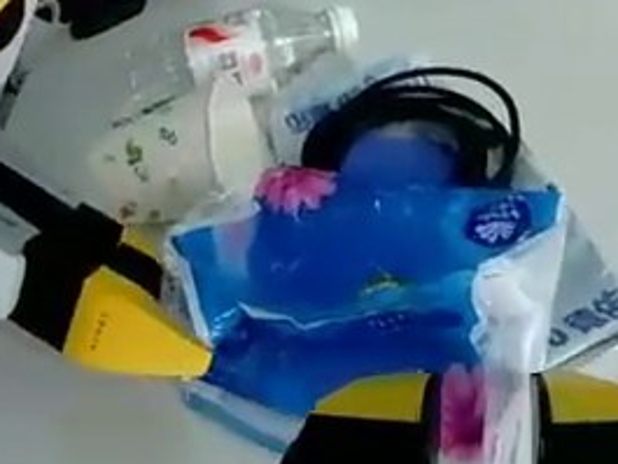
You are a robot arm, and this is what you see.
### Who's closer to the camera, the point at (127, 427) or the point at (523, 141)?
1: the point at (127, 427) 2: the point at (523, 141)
1

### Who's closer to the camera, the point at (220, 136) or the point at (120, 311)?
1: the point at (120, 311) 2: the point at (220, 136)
1

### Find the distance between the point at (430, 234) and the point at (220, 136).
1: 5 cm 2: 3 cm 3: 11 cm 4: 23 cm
3

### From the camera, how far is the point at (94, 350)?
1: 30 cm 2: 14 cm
2

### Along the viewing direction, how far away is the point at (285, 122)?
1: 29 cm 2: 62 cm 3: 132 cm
1

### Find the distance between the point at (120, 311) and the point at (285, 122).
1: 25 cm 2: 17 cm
2

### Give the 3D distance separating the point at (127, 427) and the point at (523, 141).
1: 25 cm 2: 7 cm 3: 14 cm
1

